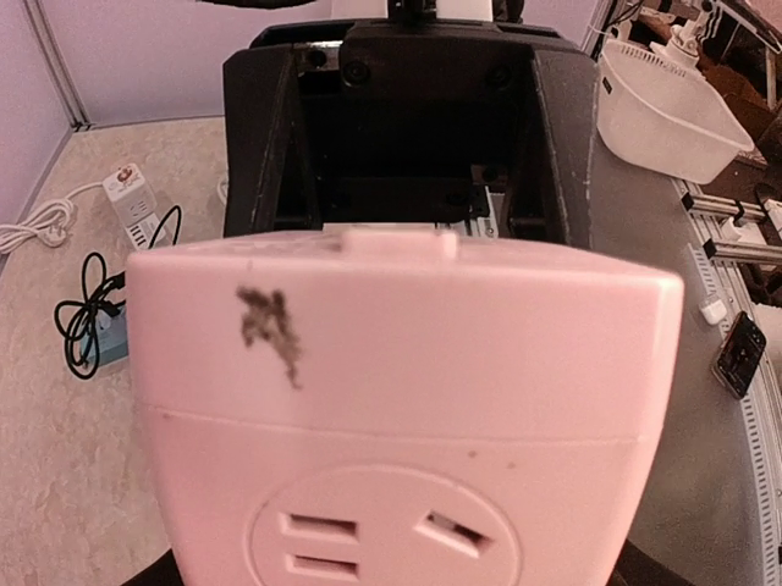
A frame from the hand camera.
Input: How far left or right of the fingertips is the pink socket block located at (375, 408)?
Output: 0.3 cm left
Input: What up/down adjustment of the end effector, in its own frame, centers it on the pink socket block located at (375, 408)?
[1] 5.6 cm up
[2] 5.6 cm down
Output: 1
